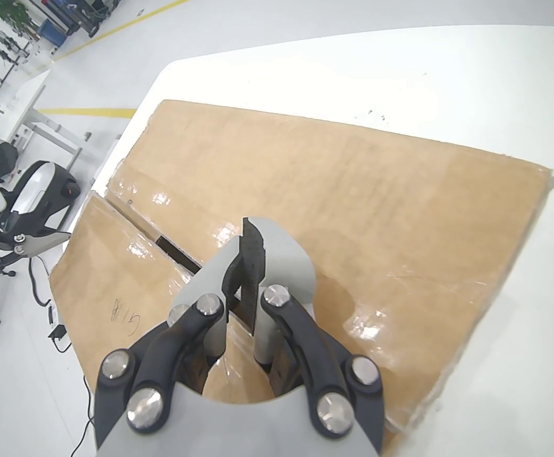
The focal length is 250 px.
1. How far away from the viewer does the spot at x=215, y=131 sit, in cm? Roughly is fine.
approximately 20 centimeters
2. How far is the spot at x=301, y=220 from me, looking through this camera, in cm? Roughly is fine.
approximately 14 centimeters
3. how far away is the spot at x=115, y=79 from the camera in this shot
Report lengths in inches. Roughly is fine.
approximately 95 inches
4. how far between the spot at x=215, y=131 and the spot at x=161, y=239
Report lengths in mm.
approximately 94 millimeters
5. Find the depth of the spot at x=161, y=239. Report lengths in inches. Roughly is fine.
approximately 7 inches
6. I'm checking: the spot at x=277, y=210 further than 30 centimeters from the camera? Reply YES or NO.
NO
